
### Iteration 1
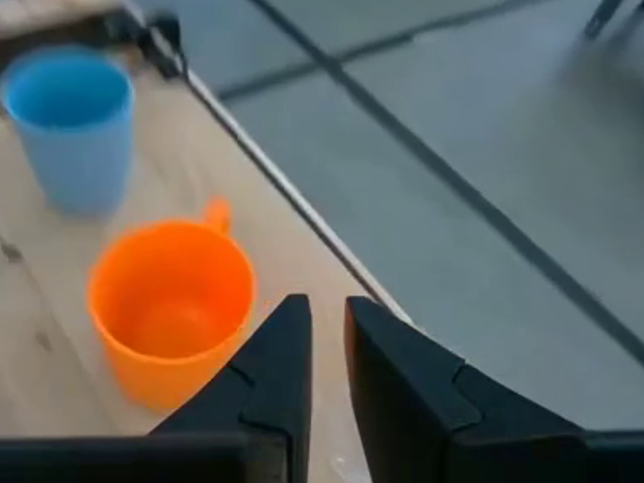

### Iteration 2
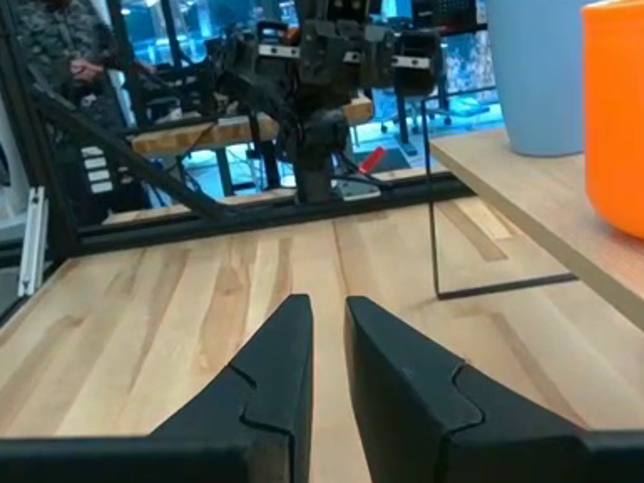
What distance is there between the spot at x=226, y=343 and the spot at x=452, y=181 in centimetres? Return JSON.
{"result_cm": 44}
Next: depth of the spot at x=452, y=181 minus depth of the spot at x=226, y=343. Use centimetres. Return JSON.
{"result_cm": 30}
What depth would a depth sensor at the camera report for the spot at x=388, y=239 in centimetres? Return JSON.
{"result_cm": 65}
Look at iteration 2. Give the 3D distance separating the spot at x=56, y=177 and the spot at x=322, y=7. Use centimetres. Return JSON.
{"result_cm": 42}
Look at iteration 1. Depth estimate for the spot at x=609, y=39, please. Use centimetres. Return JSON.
{"result_cm": 283}
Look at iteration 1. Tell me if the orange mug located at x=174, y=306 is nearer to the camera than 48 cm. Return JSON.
{"result": true}
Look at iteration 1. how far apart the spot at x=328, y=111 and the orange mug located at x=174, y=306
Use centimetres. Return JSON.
{"result_cm": 184}
